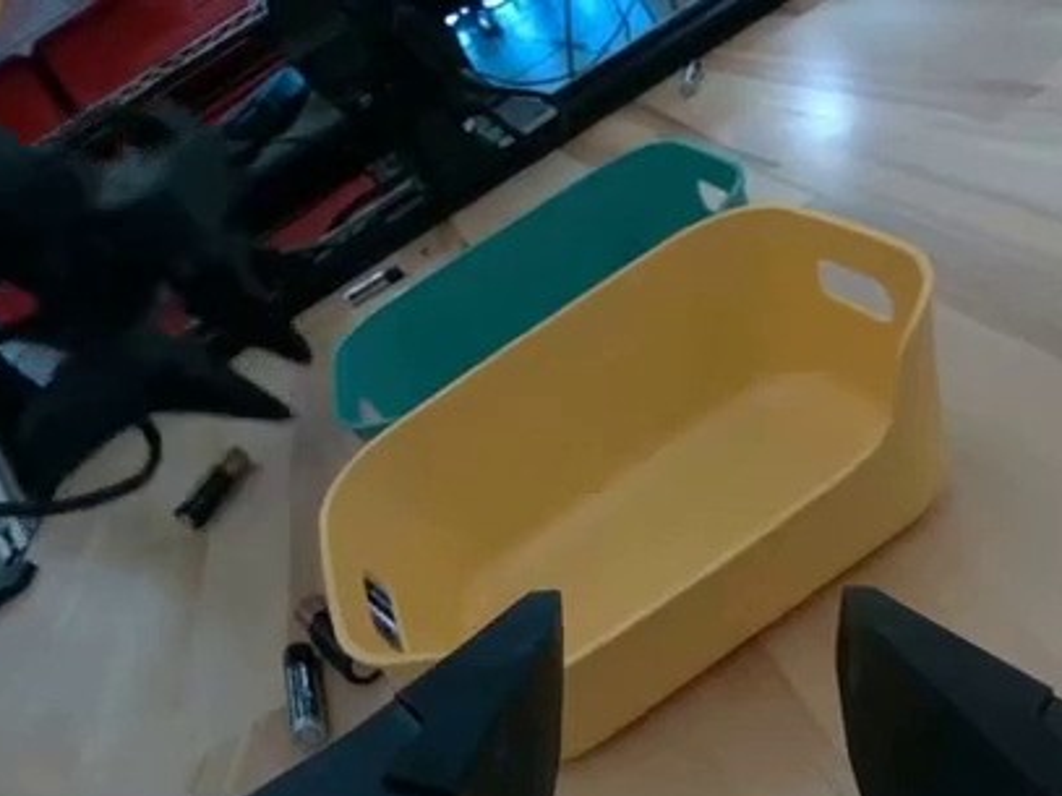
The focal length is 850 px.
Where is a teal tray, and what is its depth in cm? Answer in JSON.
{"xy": [635, 204], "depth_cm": 34.0}
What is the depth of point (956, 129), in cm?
35.5
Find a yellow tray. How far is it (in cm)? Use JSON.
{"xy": [682, 455], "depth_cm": 26.7}
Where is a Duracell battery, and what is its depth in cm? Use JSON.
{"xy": [233, 468], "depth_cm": 44.6}
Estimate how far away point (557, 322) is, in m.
0.248
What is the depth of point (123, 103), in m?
2.087
